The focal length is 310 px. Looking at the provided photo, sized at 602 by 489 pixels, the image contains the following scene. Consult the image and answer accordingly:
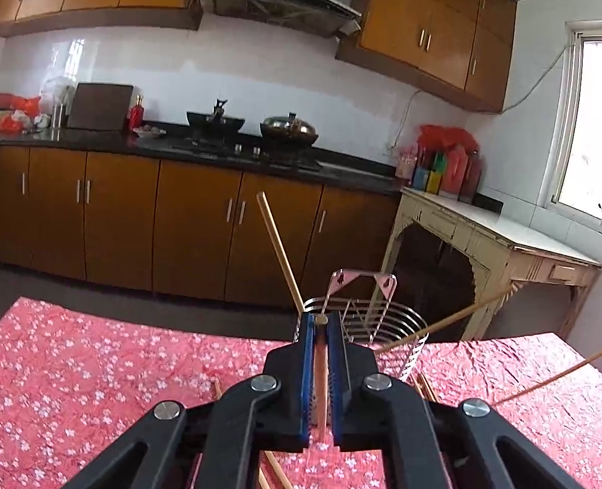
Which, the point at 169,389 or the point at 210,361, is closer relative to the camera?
the point at 169,389

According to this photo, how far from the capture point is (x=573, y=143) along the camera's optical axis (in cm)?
126.4

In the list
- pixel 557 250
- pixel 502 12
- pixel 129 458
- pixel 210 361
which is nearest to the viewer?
pixel 129 458

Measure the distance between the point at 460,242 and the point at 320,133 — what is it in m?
1.196

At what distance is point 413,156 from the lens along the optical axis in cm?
194.9

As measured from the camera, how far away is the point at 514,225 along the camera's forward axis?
127.0 cm

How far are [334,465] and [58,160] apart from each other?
156.6cm

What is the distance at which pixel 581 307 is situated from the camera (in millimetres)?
1021

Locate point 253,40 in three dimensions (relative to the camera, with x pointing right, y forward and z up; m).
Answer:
(-0.303, 1.584, 1.218)

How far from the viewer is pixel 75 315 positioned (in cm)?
37.3

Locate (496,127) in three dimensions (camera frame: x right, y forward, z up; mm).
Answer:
(1320, 1734, 805)

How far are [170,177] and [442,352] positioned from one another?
122.7cm

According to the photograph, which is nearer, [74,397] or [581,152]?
[74,397]

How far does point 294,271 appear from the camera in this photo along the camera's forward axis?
5.139 ft

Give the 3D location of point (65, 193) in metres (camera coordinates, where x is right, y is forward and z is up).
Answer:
(-1.120, 1.164, 0.238)

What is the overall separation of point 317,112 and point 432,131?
0.797m

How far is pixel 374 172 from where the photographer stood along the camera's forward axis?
79.98 inches

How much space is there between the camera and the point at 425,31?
1387 mm

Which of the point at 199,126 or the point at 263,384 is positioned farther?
the point at 199,126

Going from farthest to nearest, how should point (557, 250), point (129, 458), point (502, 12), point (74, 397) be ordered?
point (502, 12) > point (557, 250) > point (74, 397) > point (129, 458)

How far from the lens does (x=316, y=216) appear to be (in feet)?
4.835

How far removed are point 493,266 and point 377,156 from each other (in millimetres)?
1342

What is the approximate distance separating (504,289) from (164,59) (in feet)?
6.727
